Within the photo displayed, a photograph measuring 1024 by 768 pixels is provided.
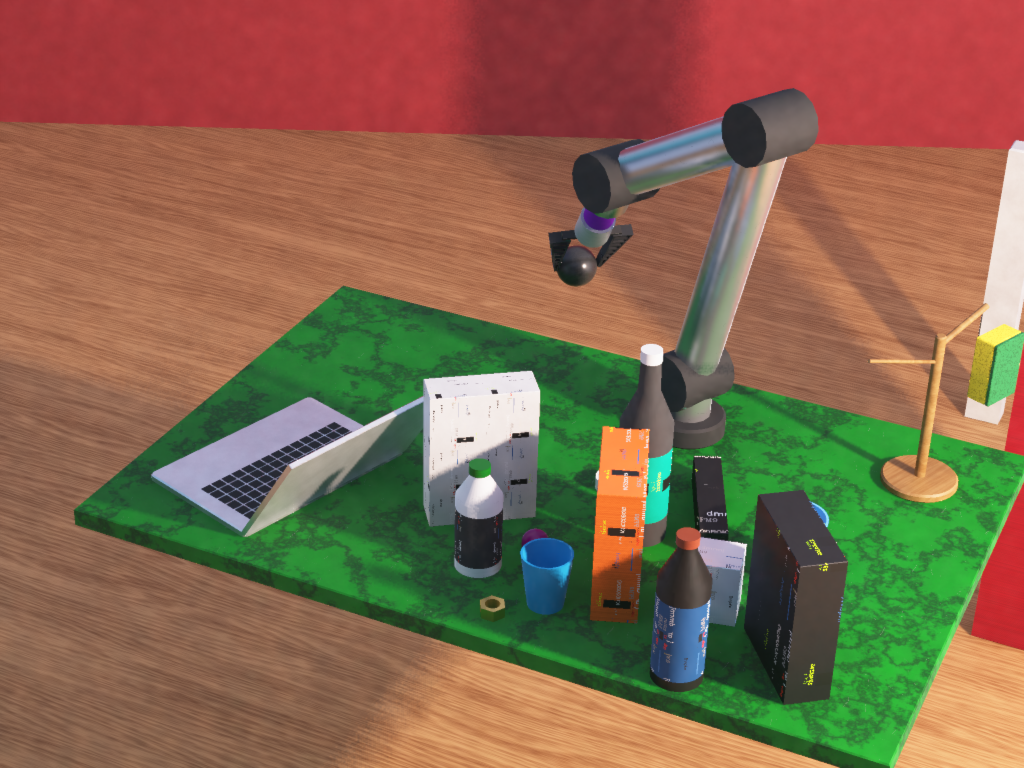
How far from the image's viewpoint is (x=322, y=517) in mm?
2821

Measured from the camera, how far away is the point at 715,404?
120.17 inches

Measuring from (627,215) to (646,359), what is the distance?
291.8 cm

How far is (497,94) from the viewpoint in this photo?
5.93 meters

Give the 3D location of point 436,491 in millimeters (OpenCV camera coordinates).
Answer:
(-107, 153, 2778)

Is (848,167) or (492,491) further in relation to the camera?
(848,167)

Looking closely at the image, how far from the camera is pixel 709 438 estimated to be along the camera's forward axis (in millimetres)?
2998

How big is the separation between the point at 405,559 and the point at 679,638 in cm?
46.0

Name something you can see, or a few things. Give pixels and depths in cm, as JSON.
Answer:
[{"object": "cup", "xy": [546, 574], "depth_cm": 259.1}, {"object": "box", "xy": [709, 498], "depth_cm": 280.8}]

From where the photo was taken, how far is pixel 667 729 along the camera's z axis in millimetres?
3637

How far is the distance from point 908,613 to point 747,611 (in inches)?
9.21

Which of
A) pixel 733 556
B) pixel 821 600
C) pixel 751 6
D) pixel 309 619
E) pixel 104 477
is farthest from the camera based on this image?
pixel 751 6

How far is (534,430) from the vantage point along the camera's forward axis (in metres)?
2.76

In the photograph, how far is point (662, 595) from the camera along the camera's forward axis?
2.44 m

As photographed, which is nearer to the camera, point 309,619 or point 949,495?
point 949,495

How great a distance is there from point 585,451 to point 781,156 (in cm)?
57.8

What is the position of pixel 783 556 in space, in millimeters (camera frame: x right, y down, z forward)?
(337, 214, 2434)

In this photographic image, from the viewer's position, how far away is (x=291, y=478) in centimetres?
266.2
